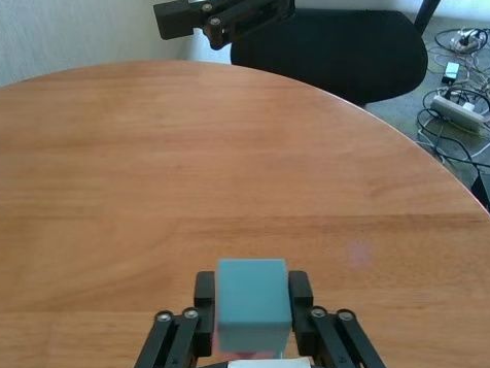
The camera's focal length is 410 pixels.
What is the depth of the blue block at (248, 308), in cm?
15.9
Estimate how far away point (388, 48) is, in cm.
100.5
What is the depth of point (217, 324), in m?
0.155
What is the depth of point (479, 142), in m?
1.346
